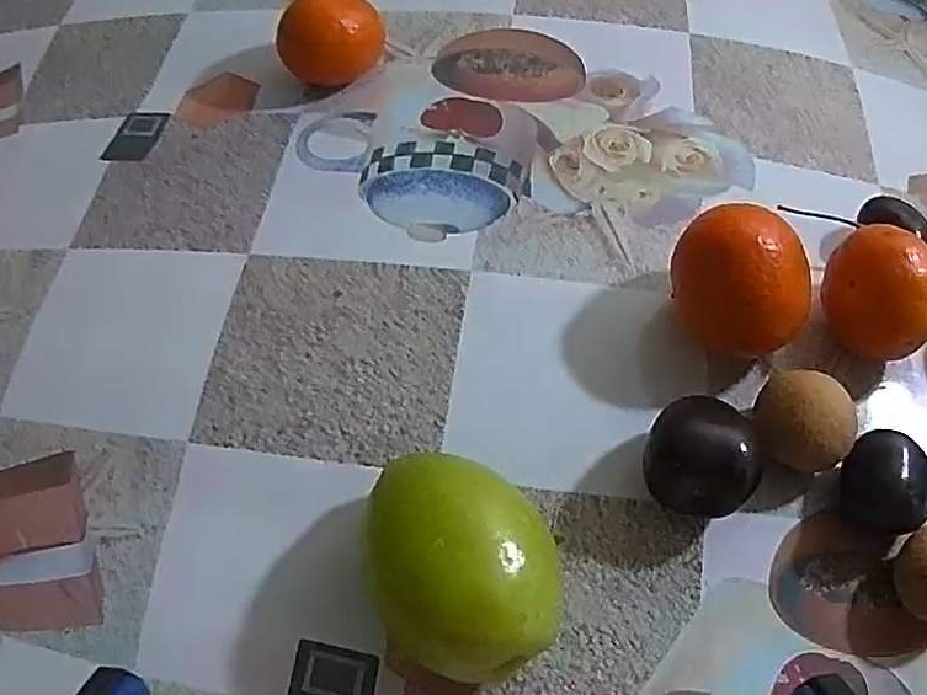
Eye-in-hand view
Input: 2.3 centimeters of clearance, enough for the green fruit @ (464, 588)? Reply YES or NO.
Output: NO.
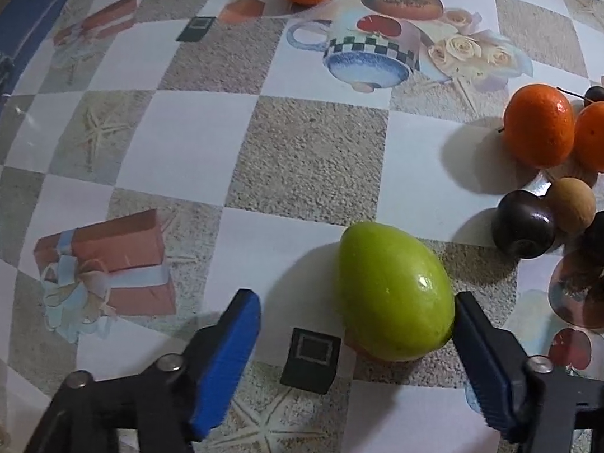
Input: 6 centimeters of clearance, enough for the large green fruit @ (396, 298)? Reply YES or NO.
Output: YES.
